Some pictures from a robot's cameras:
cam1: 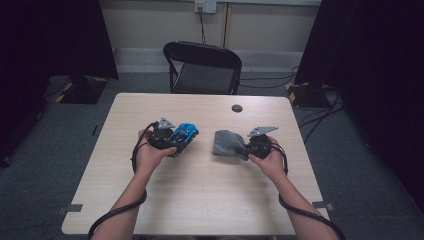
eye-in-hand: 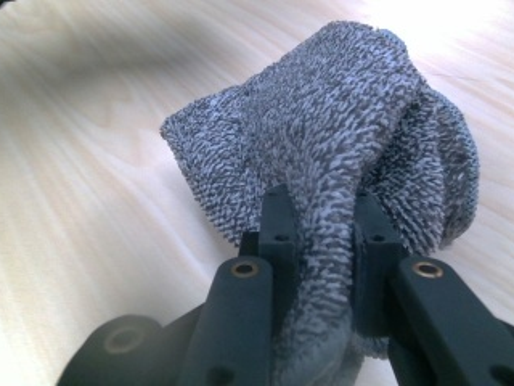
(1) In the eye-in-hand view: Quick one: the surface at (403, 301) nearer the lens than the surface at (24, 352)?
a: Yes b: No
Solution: a
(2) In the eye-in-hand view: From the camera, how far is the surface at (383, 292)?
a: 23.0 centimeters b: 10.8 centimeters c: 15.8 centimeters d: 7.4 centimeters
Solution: d
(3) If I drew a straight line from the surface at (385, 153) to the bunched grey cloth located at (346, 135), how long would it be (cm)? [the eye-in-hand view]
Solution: 1.8 centimeters.
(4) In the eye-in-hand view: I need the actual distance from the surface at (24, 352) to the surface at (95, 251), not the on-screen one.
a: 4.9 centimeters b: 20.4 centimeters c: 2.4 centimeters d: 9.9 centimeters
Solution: a
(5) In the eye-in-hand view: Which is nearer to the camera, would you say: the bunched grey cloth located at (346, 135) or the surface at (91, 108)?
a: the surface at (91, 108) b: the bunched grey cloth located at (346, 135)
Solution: b
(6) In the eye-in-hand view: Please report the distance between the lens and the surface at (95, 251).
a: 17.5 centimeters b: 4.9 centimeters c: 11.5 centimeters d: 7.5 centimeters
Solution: a
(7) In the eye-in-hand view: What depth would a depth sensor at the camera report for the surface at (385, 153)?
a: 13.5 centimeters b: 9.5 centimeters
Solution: b
